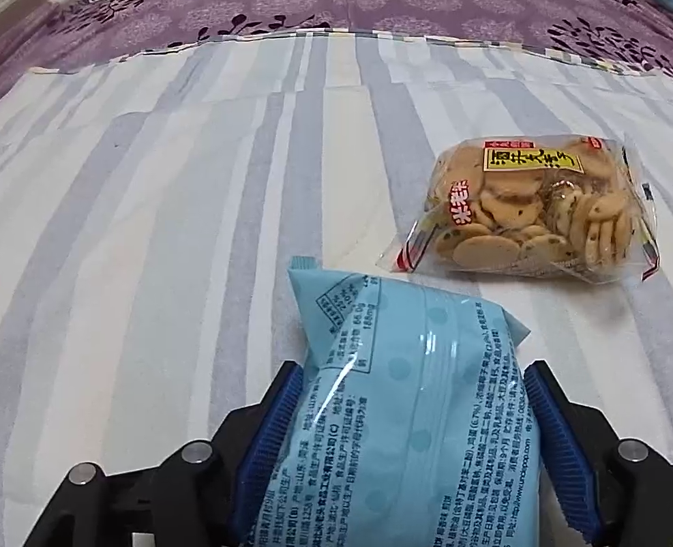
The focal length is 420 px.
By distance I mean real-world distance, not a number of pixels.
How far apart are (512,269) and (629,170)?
7.1 centimetres

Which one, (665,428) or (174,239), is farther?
(174,239)

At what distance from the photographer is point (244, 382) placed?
13.2 centimetres

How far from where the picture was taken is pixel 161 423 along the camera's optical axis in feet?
0.40

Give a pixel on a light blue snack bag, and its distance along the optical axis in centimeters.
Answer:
(410, 457), 8.0 centimeters

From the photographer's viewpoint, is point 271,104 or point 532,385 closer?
point 532,385

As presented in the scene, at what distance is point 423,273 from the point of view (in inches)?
6.10

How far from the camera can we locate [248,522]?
7.0 cm

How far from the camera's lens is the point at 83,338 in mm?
145

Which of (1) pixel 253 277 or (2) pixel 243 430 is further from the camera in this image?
(1) pixel 253 277

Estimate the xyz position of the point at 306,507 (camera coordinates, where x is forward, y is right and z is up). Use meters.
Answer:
(0.077, -0.008, -0.048)

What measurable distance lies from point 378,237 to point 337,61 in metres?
0.29

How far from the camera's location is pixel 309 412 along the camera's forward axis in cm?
8.6

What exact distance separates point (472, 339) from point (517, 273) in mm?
67

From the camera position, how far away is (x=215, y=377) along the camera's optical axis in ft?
0.44

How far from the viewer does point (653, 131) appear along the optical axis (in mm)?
231

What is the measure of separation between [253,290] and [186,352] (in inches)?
1.37

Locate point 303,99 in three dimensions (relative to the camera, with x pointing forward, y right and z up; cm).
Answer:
(26.2, -2.5, 11.5)
